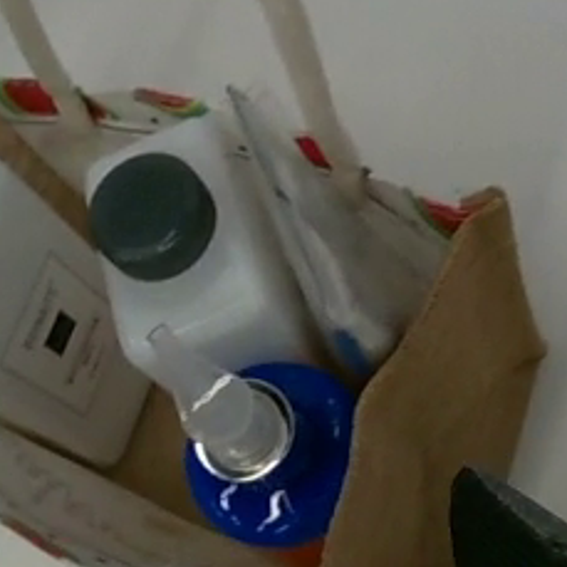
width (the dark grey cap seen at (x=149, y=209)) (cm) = 3.4
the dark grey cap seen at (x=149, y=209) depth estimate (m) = 0.275
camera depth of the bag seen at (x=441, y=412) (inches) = 12.1
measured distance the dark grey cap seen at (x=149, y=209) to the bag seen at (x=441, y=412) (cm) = 11.2
